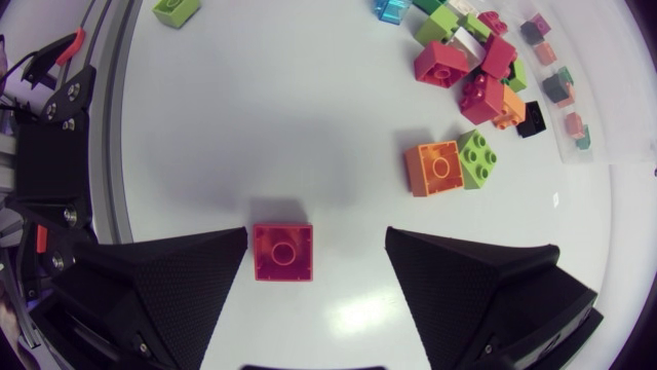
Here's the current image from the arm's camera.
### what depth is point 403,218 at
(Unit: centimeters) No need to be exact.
Approx. 15 centimeters.

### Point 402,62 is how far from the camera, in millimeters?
Approx. 162 millimeters.

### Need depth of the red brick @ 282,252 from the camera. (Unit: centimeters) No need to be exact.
Approx. 13 centimeters.

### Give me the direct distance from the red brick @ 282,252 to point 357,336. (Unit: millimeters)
Approx. 88 millimeters.

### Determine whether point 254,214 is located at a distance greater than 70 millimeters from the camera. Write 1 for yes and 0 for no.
1

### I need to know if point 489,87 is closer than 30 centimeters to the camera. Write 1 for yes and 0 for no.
1

